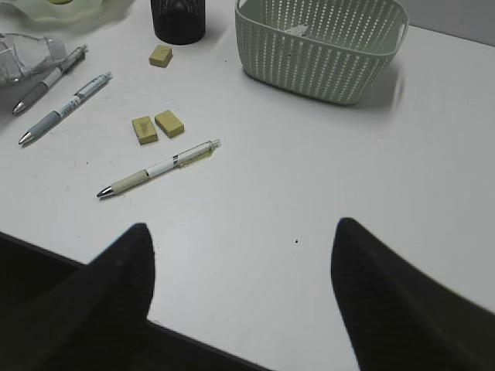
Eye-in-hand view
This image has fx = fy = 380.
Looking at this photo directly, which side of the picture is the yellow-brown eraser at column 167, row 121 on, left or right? Left.
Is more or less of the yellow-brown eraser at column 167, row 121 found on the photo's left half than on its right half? More.
